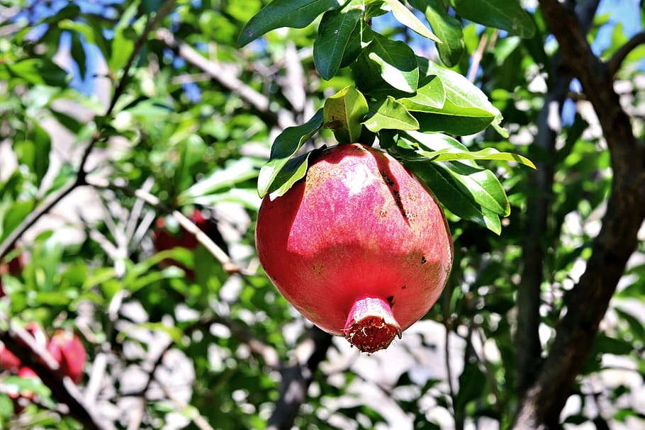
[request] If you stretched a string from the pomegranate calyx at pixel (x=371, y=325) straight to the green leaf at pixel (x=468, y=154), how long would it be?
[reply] Best guess: 9.4 cm.
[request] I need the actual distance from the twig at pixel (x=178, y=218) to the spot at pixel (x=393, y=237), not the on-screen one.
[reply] Approximately 29.8 cm.
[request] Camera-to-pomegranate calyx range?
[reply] Its depth is about 51.9 cm.
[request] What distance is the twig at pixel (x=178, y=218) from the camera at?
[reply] The depth is 76.9 cm.
